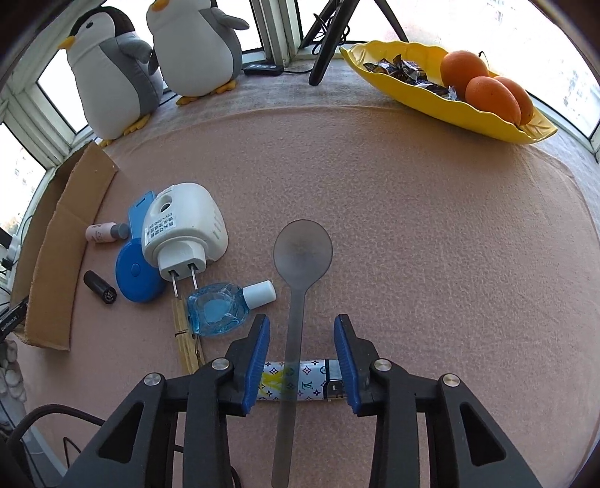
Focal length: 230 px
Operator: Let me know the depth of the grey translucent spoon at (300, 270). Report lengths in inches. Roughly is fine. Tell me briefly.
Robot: 6 in.
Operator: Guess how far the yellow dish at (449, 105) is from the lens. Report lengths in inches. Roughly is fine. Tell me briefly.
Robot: The yellow dish at (449, 105) sits about 5 in away.
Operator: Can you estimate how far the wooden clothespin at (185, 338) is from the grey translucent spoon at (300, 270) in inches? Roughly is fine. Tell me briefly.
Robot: About 3 in.
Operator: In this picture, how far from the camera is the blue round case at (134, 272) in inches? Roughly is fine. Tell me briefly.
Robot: Depth: 6 in.
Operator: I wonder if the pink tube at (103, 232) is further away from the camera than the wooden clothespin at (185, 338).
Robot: Yep
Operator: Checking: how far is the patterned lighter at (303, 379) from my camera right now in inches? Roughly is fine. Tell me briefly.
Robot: I'd estimate 4 in.
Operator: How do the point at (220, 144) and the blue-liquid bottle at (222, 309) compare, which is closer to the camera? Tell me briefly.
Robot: The blue-liquid bottle at (222, 309).
